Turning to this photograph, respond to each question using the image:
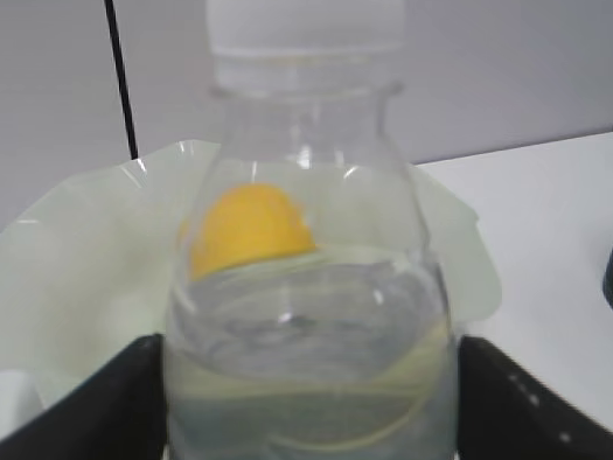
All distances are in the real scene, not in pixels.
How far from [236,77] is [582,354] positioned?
243mm

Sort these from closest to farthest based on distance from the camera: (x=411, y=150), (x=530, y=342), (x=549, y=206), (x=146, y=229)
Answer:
(x=530, y=342) < (x=146, y=229) < (x=549, y=206) < (x=411, y=150)

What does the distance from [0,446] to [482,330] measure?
0.232 meters

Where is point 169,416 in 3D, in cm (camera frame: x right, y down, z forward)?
(-2.5, 3.5, 10.7)

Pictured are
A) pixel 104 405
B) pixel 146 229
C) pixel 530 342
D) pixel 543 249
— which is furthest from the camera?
pixel 543 249

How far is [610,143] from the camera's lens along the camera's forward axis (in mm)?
456

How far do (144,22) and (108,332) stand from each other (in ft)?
0.570

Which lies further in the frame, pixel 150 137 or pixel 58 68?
pixel 150 137

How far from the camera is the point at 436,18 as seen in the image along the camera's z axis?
14.91 inches

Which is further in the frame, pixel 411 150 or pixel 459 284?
pixel 411 150

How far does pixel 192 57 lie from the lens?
34.0 cm

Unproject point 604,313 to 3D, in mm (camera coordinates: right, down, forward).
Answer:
(144, 40, 283)

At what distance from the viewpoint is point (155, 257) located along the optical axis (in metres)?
0.304

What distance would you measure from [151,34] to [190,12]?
0.085 feet

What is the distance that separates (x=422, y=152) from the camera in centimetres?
42.8

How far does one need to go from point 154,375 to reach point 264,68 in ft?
0.915

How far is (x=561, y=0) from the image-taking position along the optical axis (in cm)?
40.5

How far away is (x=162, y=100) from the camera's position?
1.138ft

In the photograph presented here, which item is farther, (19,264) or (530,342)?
(530,342)

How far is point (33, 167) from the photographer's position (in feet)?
1.120

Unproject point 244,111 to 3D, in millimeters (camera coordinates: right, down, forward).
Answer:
(-40, -76, 366)

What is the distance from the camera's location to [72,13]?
0.307 metres

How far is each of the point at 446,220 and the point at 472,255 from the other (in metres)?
0.029
